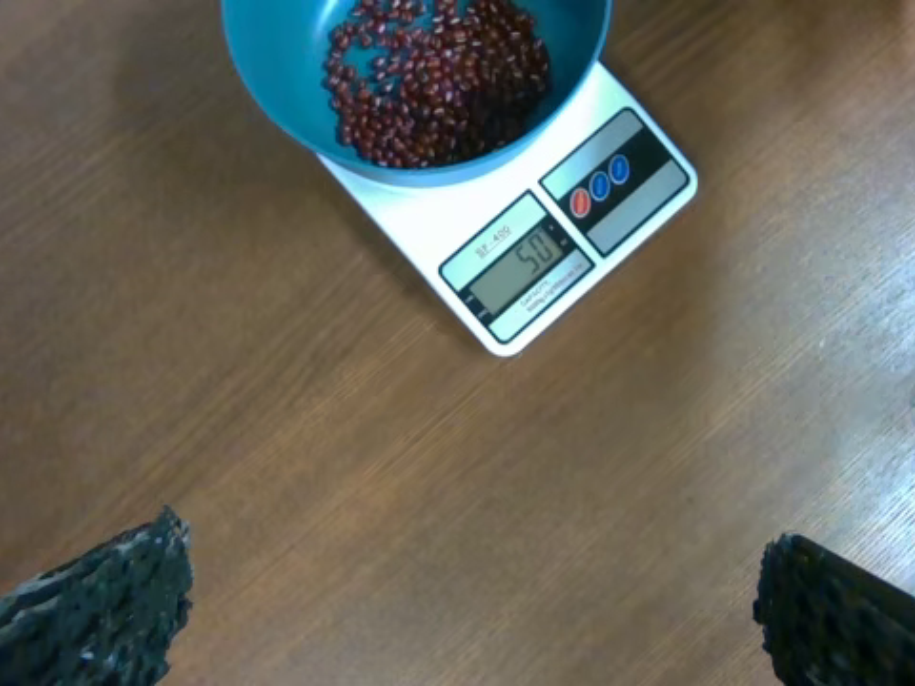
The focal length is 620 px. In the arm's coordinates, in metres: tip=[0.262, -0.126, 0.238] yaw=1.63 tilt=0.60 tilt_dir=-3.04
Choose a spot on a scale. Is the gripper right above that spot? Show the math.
Scale: pixel (515, 237)
Going straight down, the gripper lands at: (496, 469)
Gap right in the image ≈ 0.009 m
Gap up in the image ≈ 0.125 m
Image right, in the arm's axes = (cos(yaw), sin(yaw)) = (cos(1.63), sin(1.63)) = (-0.059, 0.998)
Image up, in the arm's axes = (-sin(yaw), cos(yaw)) = (-0.998, -0.059)
Move = gap right × image right + gap up × image up = 0.009 × (-0.059, 0.998) + 0.125 × (-0.998, -0.059) = (-0.125, 0.002) m
Goal = tip + move = (0.262, -0.126) + (-0.125, 0.002) = (0.137, -0.124) m
Length of the move = √((-0.125)² + 0.002²) = 0.125 m
Lined up (within 0.02 m)? 0.125 ≥ 0.02, so no
